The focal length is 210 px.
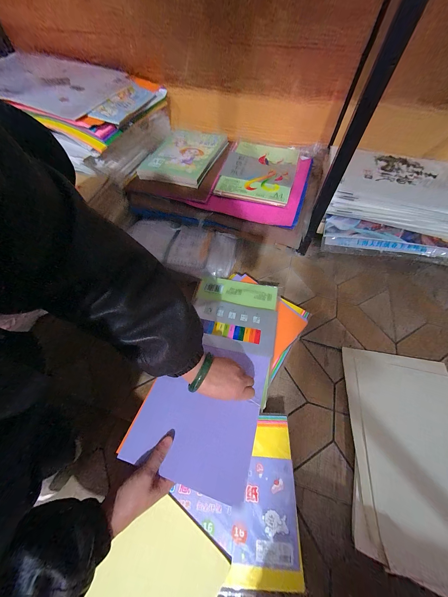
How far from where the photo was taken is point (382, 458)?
1.296ft

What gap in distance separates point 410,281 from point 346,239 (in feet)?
0.673

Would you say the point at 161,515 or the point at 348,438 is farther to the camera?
the point at 348,438

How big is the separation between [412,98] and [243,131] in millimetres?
484

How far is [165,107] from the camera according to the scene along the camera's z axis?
735 mm

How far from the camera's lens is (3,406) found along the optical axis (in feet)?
1.231

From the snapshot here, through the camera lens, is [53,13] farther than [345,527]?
Yes

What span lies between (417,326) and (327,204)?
39.5 cm

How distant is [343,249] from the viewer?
1.963 ft

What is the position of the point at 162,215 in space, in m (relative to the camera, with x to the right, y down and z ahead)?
(-0.193, -0.261, 0.646)

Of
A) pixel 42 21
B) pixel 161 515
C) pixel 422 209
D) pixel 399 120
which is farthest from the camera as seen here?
pixel 42 21

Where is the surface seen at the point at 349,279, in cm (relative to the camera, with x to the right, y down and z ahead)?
(37.0, -5.7, 60.8)

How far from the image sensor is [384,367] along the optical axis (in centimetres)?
49.1

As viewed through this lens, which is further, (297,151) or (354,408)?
(297,151)

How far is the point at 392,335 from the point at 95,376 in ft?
2.432

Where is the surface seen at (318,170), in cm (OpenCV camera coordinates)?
(31.6, -42.7, 68.8)

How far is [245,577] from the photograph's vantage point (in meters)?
0.309

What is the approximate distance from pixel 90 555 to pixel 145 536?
161 millimetres

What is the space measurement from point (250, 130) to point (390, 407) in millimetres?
934

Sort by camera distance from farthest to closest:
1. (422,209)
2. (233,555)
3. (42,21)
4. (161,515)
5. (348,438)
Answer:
(42,21) > (422,209) > (348,438) > (161,515) > (233,555)

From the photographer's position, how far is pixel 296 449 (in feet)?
1.361

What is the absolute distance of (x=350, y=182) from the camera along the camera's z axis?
559 millimetres

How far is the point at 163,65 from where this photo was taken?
0.650 metres
